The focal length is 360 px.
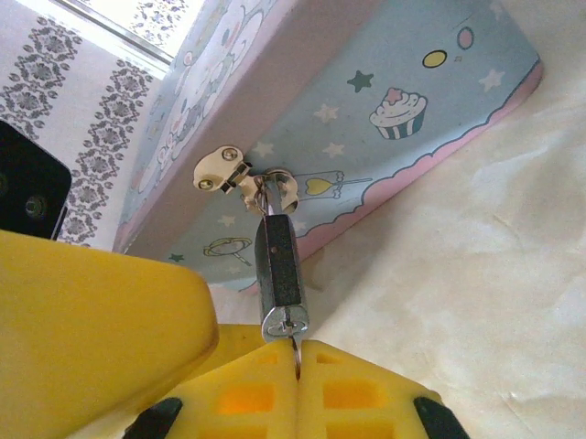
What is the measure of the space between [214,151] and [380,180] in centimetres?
6.0

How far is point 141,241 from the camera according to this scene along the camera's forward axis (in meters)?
0.151

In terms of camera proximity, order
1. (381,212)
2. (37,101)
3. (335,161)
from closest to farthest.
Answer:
1. (335,161)
2. (381,212)
3. (37,101)

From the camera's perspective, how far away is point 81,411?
43mm

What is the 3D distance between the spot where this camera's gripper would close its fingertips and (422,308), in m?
0.047

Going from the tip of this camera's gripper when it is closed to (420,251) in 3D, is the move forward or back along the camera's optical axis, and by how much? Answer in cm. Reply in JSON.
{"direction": "forward", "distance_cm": 2.9}

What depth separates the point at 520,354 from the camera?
0.292 ft

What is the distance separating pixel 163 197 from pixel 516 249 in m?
0.114

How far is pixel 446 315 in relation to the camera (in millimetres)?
108

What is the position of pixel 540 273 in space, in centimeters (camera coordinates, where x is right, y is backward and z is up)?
(6.3, -9.1, -1.3)

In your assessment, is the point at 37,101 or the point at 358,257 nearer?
the point at 358,257

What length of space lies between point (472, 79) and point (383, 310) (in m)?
0.078

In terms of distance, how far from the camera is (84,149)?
648 millimetres

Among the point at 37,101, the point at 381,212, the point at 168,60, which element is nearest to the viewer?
the point at 381,212

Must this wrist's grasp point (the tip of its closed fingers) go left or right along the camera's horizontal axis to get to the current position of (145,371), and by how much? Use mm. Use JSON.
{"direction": "left", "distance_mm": 21}

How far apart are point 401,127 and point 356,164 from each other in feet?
0.062

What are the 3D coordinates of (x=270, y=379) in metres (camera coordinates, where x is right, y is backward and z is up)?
(-0.004, -0.071, -0.031)

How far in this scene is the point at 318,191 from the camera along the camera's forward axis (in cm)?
13.0

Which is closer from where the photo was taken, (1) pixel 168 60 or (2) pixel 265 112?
(2) pixel 265 112

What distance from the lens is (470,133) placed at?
0.117 metres

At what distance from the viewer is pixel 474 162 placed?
11.7 centimetres

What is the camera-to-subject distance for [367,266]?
0.140 meters

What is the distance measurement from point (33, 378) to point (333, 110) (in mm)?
88

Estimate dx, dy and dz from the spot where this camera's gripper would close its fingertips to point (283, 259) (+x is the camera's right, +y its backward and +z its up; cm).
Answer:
(-0.3, -0.2, 2.6)

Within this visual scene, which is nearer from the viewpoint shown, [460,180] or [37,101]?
[460,180]

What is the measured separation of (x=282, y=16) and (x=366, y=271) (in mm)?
92

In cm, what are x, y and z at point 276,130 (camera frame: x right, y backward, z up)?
(-0.5, -10.5, 2.7)
